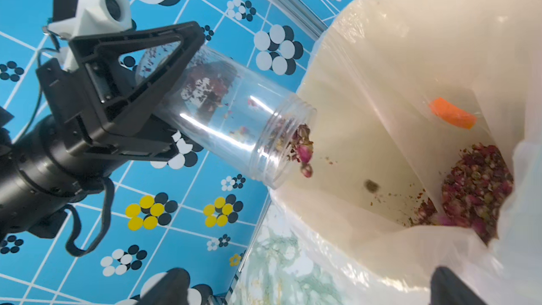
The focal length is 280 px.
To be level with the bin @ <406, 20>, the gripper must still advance 8.5 inches.
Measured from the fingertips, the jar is 4.7 inches away.
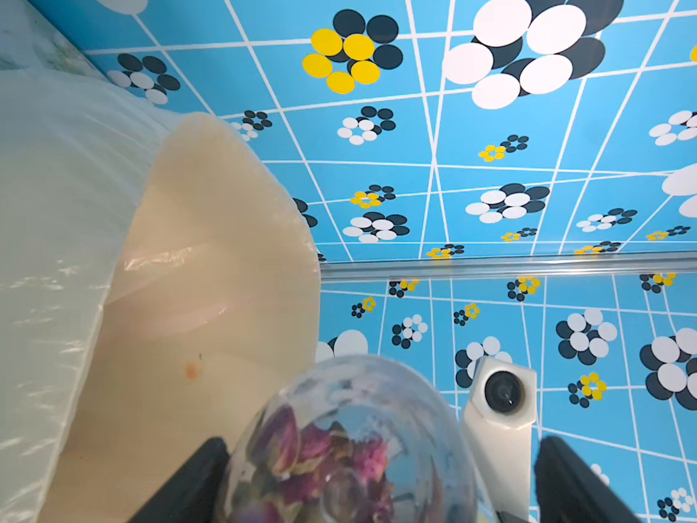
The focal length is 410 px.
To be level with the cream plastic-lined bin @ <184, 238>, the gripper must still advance 6.7 inches.
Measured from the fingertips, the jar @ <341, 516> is 0.9 inches away.
